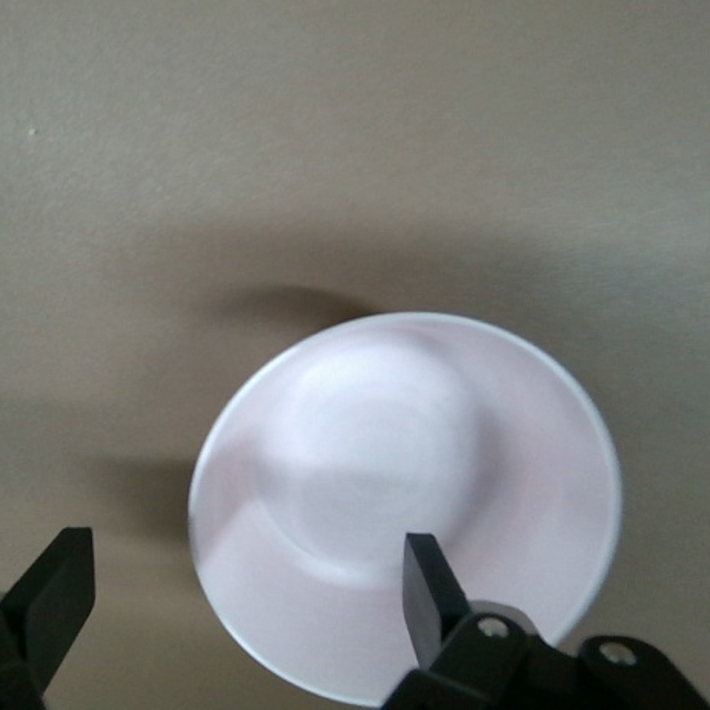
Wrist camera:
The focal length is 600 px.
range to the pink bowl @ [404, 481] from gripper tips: 6.6 cm
